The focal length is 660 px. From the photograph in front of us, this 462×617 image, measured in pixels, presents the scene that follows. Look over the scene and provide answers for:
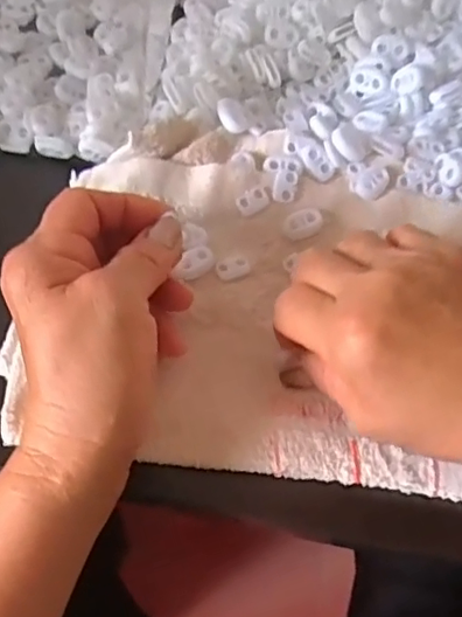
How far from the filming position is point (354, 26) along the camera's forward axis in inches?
16.92

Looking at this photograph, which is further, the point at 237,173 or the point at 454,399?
the point at 237,173

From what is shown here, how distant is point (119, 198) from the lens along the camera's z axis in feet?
1.001

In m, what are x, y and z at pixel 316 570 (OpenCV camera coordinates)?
(0.117, 0.357, 0.876)

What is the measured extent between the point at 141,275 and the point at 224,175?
0.394ft

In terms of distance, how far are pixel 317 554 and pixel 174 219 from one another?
2.291ft

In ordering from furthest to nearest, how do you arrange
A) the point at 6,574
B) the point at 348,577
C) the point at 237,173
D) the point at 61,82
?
the point at 348,577 → the point at 61,82 → the point at 237,173 → the point at 6,574

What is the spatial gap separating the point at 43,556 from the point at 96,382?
0.070 metres

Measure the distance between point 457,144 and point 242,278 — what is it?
0.157m

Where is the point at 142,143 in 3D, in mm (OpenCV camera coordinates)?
(-49, -90, 372)

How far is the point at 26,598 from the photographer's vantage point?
24.7 cm

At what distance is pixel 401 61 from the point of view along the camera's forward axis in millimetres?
426

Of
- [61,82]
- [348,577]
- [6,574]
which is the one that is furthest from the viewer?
[348,577]

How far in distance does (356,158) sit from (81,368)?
216 millimetres

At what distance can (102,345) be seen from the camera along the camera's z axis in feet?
0.827

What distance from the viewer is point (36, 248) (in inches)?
10.51

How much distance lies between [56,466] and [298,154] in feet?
0.746

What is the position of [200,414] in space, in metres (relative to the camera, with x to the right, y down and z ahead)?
(-0.015, 0.050, 0.311)

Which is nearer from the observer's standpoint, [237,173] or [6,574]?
[6,574]

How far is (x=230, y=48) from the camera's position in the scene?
1.390 ft

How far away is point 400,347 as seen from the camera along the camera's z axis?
0.250 meters

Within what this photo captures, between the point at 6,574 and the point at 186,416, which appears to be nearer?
the point at 6,574

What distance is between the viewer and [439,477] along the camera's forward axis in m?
0.303
